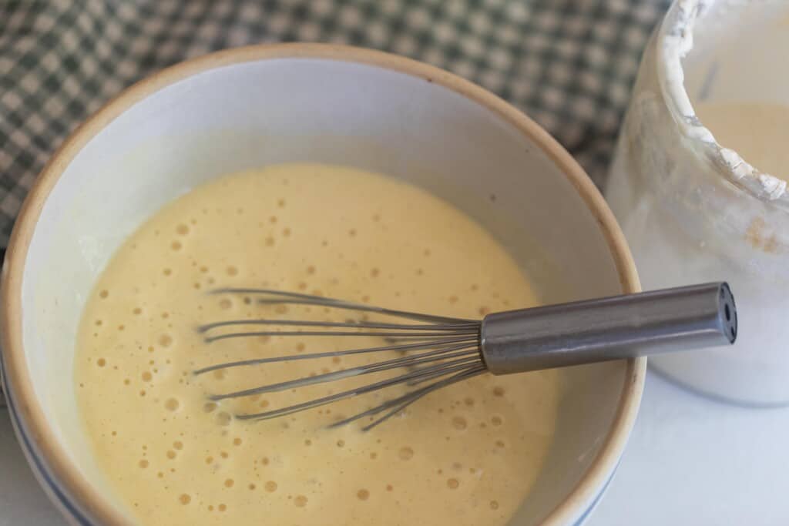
Q: Need to know how long the stainless steel whisk handle is before moving on. (in mm)
A: 95mm.
Q: Report the depth value at the stainless steel whisk handle. (in mm)
A: About 497mm.
Q: Could a parallel gripper set to 10mm close around the stainless steel whisk handle? Answer yes or no.
A: no
Q: If you stretched a string from the stainless steel whisk handle at pixel (609,327) straight to the whisk at pixel (482,341), how long would it be? (in mm)
A: Best guess: 50mm.
